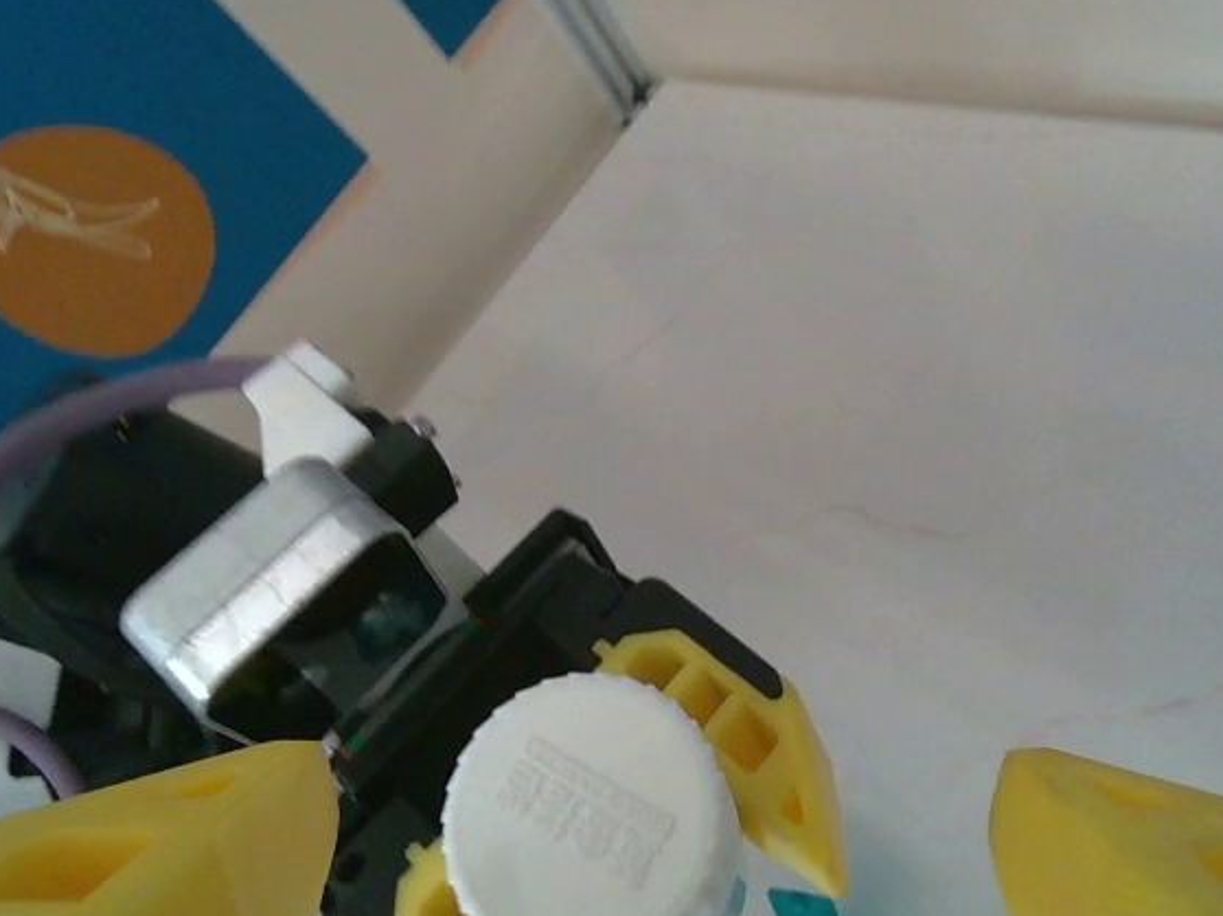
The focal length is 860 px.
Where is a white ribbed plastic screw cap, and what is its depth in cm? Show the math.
Position in the image: (590, 829)
Opposite edges: (443, 831), (739, 831)
Size in the image = 739 - 443 = 296 px
Real size: about 4.1 cm
Depth = focal length * real size / size in the image = 860 * 4.1 / 296 = 11.9 cm
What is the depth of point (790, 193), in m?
0.63
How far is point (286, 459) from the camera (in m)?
0.15
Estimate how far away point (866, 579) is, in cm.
45.3
